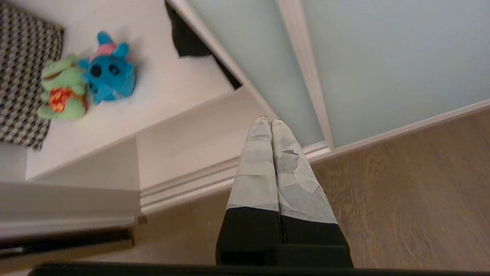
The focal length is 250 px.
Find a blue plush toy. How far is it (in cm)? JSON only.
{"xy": [108, 76], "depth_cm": 57.8}
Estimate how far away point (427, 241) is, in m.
0.806
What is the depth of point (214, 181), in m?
1.038
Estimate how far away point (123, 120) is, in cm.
63.4
